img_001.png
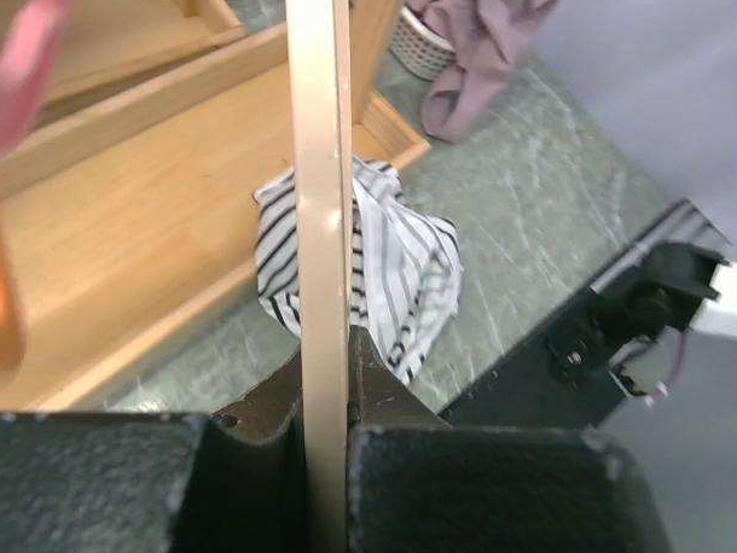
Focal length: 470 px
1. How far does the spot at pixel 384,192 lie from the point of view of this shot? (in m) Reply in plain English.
0.51 meters or so.
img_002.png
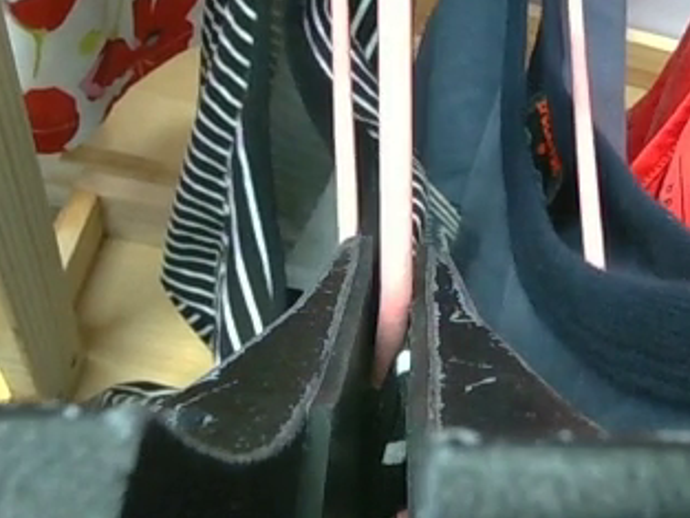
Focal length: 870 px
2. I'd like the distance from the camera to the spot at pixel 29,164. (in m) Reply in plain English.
0.34 meters.
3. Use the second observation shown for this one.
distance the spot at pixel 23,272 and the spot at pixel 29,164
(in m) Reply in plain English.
~0.05 meters
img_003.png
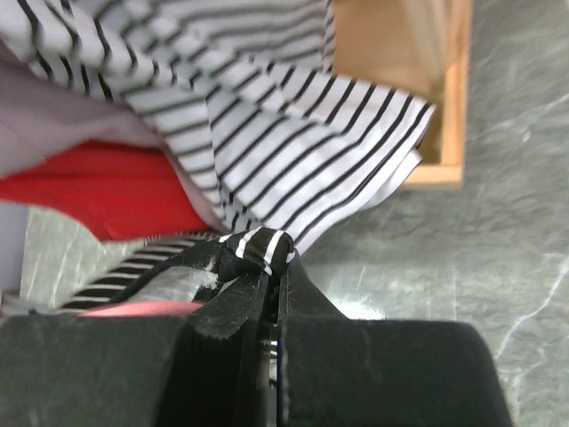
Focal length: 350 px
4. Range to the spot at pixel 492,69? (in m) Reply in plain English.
Close to 0.33 meters.
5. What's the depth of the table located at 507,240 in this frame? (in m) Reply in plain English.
Depth: 0.31 meters.
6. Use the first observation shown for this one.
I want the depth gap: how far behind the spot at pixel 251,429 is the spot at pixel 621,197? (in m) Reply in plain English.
The spot at pixel 621,197 sits 0.63 meters further back.
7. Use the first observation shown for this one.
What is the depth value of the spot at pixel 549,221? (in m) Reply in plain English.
It's roughly 0.64 meters from the lens.
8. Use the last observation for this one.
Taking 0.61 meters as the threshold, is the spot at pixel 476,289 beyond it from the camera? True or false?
false
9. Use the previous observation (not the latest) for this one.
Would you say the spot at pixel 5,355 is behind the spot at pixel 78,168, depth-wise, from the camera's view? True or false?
false
